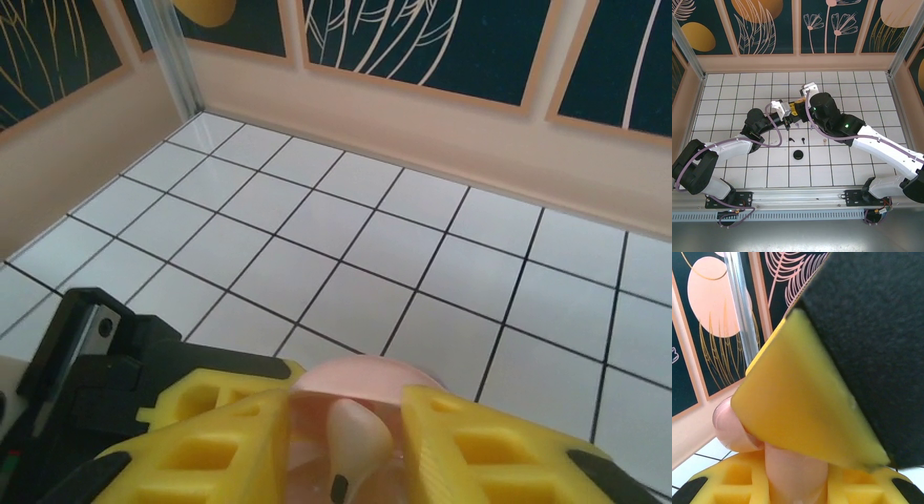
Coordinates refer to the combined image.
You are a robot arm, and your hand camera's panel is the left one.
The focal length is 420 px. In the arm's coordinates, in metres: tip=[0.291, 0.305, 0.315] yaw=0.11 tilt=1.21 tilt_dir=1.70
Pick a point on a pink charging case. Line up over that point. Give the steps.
Pink charging case: pixel (353, 379)
Where the gripper would land: (344, 409)
Offset right in the image: about 0.003 m
Offset up in the image: about 0.005 m
Image right, in the arm's axes = (cos(yaw), sin(yaw)) = (cos(0.11), sin(0.11)) = (0.994, 0.110)
Image up, in the arm's axes = (-sin(yaw), cos(yaw)) = (-0.110, 0.994)
Move = offset right * image right + offset up * image up = 0.003 * (0.994, 0.110) + 0.005 * (-0.110, 0.994) = (0.002, 0.005) m
Target = tip + move = (0.291, 0.305) + (0.002, 0.005) = (0.293, 0.310) m
Distance to move = sqrt(0.002^2 + 0.005^2) = 0.005 m
Lined up already (within 0.02 m)? 0.005 < 0.02, so yes
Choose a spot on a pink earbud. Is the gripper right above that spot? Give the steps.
Pink earbud: pixel (354, 447)
Where the gripper would land: (344, 409)
Offset right in the image: about 0.002 m
Offset up in the image: about -0.008 m
Image right, in the arm's axes = (cos(yaw), sin(yaw)) = (cos(0.11), sin(0.11)) = (0.994, 0.110)
Image up, in the arm's axes = (-sin(yaw), cos(yaw)) = (-0.110, 0.994)
Move = offset right * image right + offset up * image up = 0.002 * (0.994, 0.110) + (-0.008) * (-0.110, 0.994) = (0.003, -0.008) m
Target = tip + move = (0.291, 0.305) + (0.003, -0.008) = (0.294, 0.297) m
Distance to move = sqrt(0.003^2 + (-0.008)^2) = 0.009 m
Lined up (within 0.02 m)? 0.009 < 0.02, so yes
